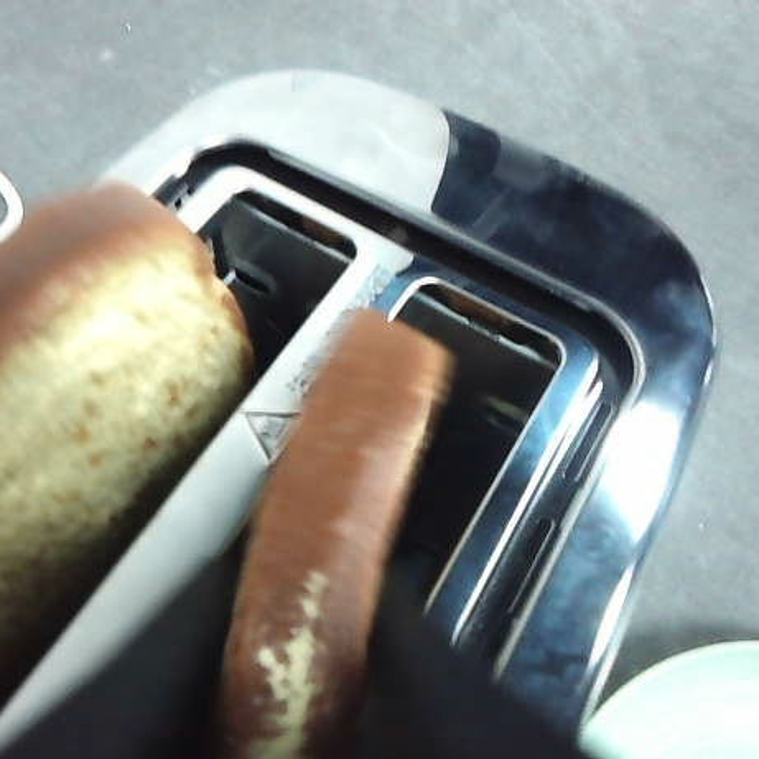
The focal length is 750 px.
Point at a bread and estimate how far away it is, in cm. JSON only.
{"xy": [328, 562], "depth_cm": 8.9}
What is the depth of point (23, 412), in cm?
12.6
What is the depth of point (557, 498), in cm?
15.0
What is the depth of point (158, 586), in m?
0.141
